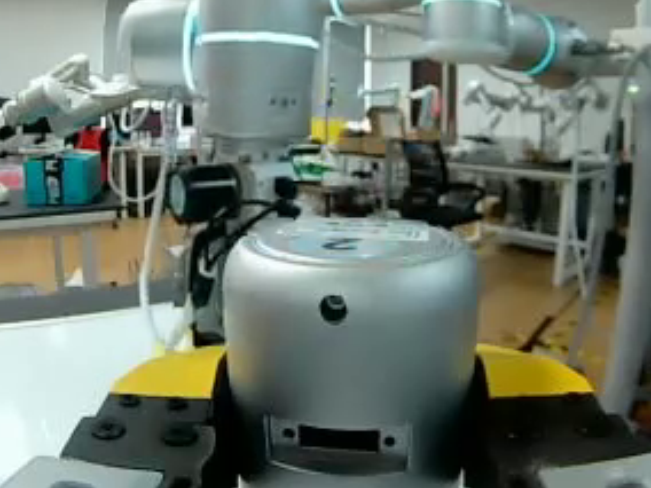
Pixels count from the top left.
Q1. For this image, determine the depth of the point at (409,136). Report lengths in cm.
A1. 424.3 cm.

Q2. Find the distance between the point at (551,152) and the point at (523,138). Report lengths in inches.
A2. 10.7 in.

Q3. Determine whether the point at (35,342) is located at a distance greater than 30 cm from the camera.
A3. Yes.

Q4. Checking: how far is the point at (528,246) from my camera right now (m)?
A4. 3.832 m.

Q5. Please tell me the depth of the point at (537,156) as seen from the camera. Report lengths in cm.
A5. 328.6 cm.

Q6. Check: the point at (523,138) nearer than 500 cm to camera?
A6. Yes.

